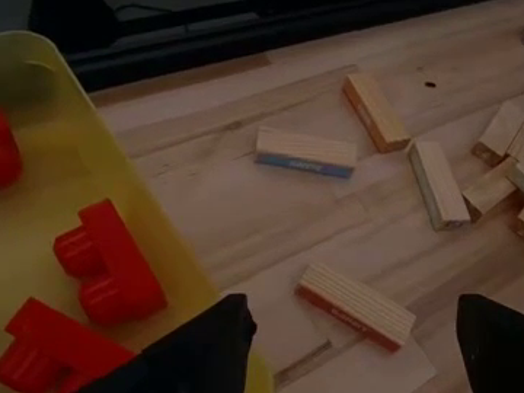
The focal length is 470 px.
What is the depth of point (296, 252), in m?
0.319
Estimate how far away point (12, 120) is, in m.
0.302
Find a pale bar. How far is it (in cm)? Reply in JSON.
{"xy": [354, 304], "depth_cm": 29.5}
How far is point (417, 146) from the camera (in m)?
0.380
